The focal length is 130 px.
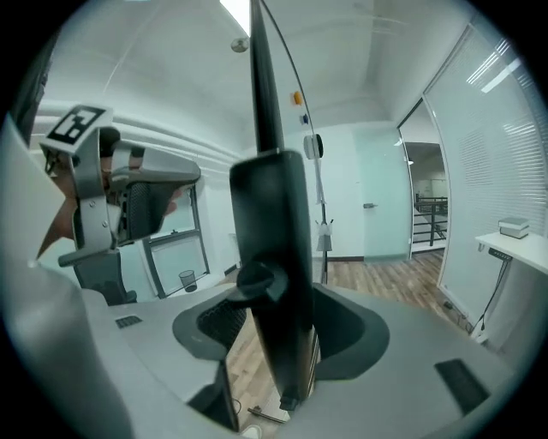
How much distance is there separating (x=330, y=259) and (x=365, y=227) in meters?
0.850

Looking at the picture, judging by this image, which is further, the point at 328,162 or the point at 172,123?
the point at 328,162

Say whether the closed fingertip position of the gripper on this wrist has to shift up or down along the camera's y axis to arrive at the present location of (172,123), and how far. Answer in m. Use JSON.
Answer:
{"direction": "up", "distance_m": 1.393}

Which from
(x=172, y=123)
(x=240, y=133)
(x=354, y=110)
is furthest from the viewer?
(x=240, y=133)

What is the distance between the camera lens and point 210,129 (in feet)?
6.203

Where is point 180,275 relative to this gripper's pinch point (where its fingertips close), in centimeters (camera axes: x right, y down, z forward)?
(-144.3, 81.5, 151.8)

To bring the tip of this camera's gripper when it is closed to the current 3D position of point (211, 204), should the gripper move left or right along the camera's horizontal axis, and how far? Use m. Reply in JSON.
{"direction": "left", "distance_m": 1.039}

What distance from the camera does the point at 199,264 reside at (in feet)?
6.783

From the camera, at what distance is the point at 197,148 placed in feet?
4.832

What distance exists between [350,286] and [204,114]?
139.51 inches

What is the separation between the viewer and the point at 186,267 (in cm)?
183.0

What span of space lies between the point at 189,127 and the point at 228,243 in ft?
6.900

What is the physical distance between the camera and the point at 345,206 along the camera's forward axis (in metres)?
2.063

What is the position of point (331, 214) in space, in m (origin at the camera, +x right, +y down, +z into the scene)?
(1.002, -0.073, 2.178)

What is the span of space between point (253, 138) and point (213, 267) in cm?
279.3

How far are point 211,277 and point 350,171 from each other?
119.64 inches

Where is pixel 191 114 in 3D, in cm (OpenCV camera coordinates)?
(-134.0, -167.1, 151.6)

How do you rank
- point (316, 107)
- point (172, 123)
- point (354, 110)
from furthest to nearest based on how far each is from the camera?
1. point (316, 107)
2. point (354, 110)
3. point (172, 123)

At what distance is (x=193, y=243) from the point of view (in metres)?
1.994

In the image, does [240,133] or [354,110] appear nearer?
[354,110]

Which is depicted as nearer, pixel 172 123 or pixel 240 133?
pixel 172 123

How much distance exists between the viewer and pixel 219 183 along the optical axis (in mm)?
2258

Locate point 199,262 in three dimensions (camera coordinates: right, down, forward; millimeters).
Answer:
(-1360, 794, 2084)

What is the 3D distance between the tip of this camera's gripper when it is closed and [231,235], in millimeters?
2493

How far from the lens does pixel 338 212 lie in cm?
212.4

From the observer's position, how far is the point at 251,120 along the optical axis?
8.470 feet

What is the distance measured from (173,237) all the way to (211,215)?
2.311ft
